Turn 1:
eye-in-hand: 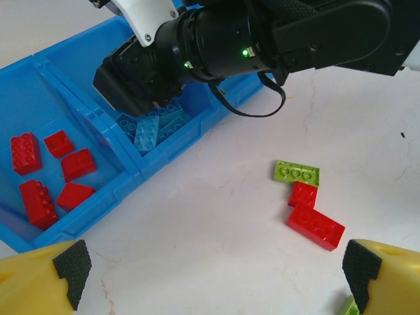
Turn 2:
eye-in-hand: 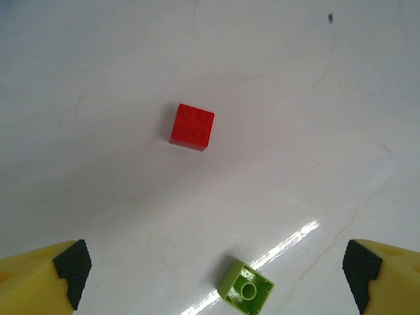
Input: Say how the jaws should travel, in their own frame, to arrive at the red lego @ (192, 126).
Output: Left: 1.7 centimeters, then up: 0.1 centimeters, then forward: 13.6 centimeters.
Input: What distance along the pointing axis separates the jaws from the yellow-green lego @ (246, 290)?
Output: 7.0 centimeters.
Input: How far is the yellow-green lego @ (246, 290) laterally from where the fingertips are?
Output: Right: 2.7 centimeters.
